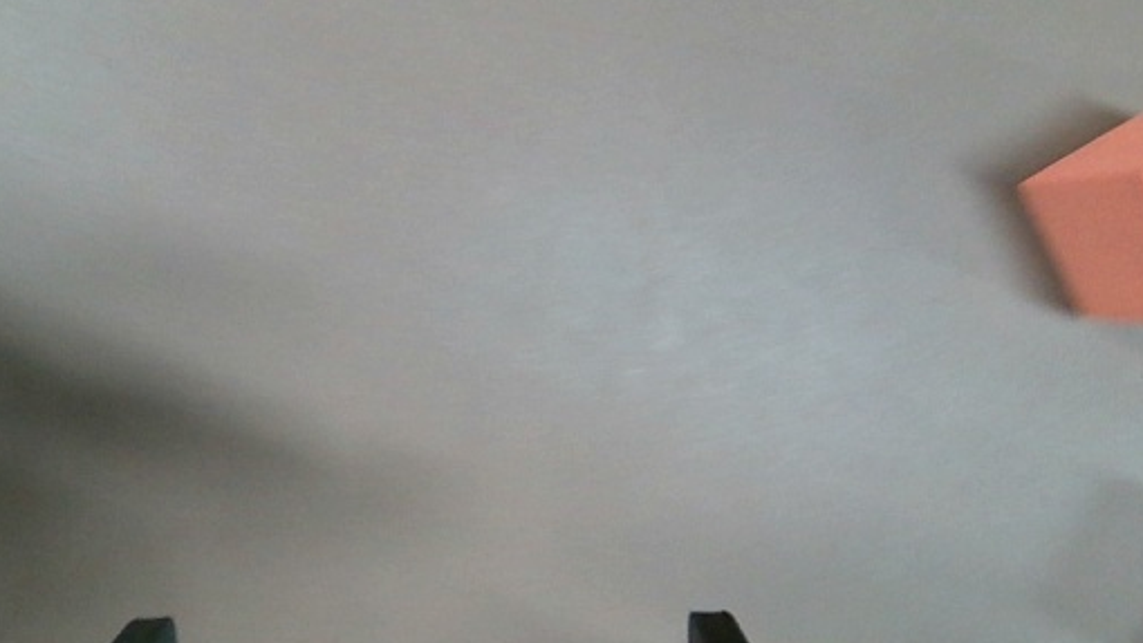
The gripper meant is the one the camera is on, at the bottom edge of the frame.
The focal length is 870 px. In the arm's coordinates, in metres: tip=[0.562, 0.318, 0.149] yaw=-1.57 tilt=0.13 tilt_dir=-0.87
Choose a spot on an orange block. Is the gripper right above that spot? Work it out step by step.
Orange block: at (1119, 207)
Going straight down, the gripper lands at: (418, 462)
Offset right in the image ≈ 0.245 m
Offset up in the image ≈ 0.090 m
Image right, in the arm's axes = (cos(yaw), sin(yaw)) = (cos(-1.57), sin(-1.57)) = (0.001, -1.000)
Image up, in the arm's axes = (-sin(yaw), cos(yaw)) = (1.000, 0.001)
Move = offset right * image right + offset up * image up = 0.245 * (0.001, -1.000) + 0.090 * (1.000, 0.001) = (0.090, -0.245) m
New position = tip + move = (0.562, 0.318) + (0.090, -0.245) = (0.652, 0.073) m
Length of the move = sqrt(0.090^2 + (-0.245)^2) = 0.261 m
Lined up (within 0.02 m)? 0.261 >= 0.02, so no
